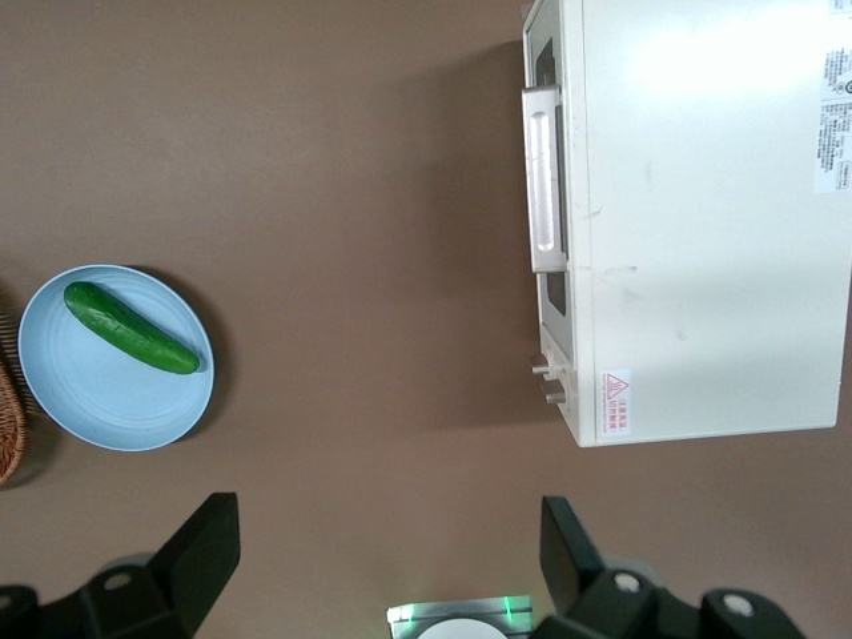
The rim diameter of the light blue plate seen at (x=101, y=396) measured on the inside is 20.2 cm.
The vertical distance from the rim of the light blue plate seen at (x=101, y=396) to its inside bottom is 1.7 cm.
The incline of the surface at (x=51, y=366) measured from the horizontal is 18 deg.
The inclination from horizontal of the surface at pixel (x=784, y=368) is 1 deg.
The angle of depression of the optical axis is 76 deg.
